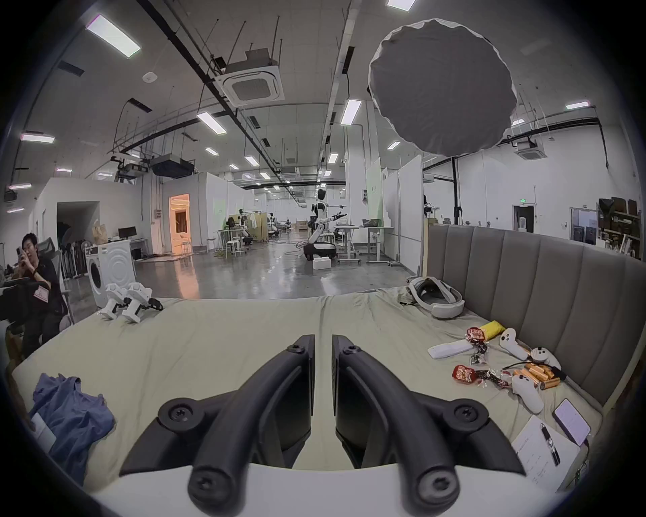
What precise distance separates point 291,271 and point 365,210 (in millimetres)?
3449

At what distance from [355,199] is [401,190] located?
9.235ft

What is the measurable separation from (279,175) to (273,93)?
452.0 cm

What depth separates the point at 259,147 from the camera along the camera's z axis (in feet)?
21.042

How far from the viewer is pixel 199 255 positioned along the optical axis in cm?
553.2

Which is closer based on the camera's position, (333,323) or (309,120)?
(333,323)

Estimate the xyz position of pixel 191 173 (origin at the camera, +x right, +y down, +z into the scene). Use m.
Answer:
(-4.973, -3.249, 5.711)

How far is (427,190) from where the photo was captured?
782.6 centimetres

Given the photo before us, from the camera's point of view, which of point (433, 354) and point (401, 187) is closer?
point (433, 354)

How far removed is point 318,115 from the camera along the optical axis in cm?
540.8

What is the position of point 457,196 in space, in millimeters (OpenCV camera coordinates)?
(980, -453, 1124)

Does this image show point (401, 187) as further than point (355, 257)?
No

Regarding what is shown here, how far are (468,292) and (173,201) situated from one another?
848.8 cm

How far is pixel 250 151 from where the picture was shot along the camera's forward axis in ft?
21.034

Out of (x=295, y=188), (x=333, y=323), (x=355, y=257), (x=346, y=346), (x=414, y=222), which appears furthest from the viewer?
(x=295, y=188)

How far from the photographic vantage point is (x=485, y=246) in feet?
1.827

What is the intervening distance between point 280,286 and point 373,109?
6472 mm

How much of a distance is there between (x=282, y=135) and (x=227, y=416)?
311.94 inches

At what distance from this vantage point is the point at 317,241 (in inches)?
176.67

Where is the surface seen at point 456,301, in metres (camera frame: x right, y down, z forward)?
(0.527, 0.167, 0.627)

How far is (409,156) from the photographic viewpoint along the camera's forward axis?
6.215 meters

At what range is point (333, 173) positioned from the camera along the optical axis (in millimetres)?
7002

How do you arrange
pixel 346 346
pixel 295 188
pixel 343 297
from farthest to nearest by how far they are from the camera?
1. pixel 295 188
2. pixel 343 297
3. pixel 346 346
